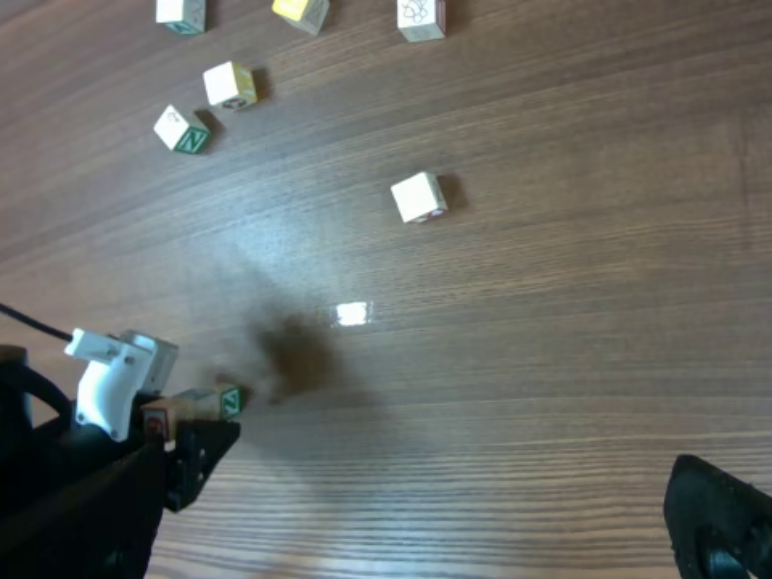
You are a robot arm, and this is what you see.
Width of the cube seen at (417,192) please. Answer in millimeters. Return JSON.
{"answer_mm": 35}
